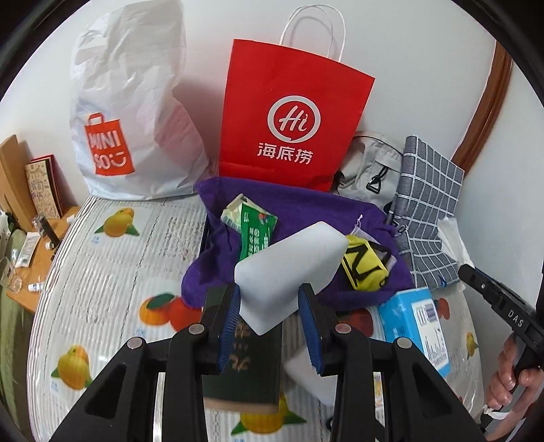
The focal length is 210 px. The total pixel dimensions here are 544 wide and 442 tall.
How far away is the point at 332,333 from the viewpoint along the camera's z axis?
7.1cm

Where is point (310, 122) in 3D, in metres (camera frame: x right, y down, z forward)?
(0.069, -0.184, 0.299)

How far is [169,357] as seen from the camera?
0.184 ft

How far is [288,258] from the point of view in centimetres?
12.2

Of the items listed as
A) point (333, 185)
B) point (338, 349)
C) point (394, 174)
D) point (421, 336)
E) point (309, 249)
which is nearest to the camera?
point (338, 349)

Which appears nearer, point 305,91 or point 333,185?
point 305,91

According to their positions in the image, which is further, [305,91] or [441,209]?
[441,209]

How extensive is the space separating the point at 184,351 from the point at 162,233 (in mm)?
273

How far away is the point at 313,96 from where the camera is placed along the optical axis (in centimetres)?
26.4

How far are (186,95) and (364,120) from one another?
40.2 centimetres

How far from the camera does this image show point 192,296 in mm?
222

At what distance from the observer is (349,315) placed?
0.904 ft

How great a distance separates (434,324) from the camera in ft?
0.725

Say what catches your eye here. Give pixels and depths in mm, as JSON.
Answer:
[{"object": "green packet", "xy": [255, 234], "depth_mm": 290}, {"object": "fruit-print tablecloth", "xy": [102, 272], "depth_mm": 227}, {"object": "red paper bag", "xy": [289, 115], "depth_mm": 290}, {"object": "purple cloth", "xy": [306, 210], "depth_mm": 386}, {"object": "white sponge block", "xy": [289, 269], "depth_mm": 116}]

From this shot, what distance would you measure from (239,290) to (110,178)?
29.4cm

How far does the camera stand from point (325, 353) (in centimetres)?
6.5

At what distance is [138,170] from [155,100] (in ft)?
0.349

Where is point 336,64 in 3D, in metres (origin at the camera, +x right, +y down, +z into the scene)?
(0.101, -0.256, 0.221)
